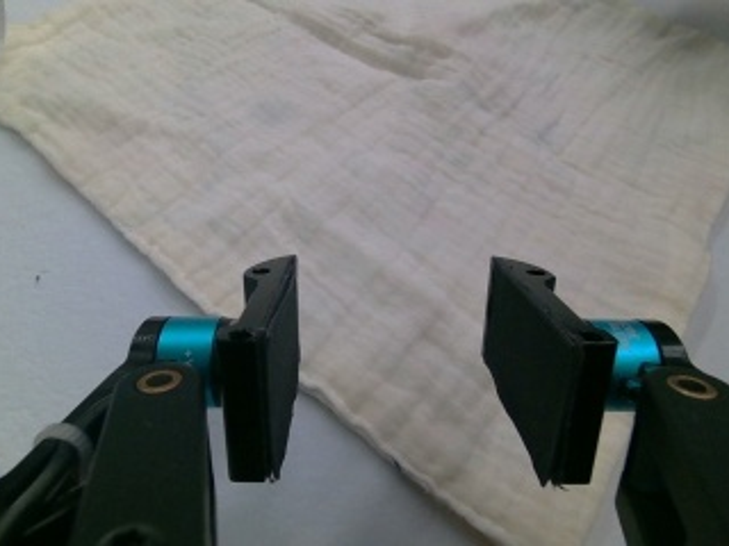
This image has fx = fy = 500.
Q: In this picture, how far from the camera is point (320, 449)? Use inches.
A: 5.1
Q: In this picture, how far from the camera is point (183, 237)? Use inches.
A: 6.4
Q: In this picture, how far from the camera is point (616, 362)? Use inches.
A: 3.1
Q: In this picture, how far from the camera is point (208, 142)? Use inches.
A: 7.6
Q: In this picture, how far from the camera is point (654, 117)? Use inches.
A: 9.2
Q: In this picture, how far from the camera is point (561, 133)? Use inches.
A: 8.6
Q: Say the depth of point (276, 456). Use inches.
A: 3.1
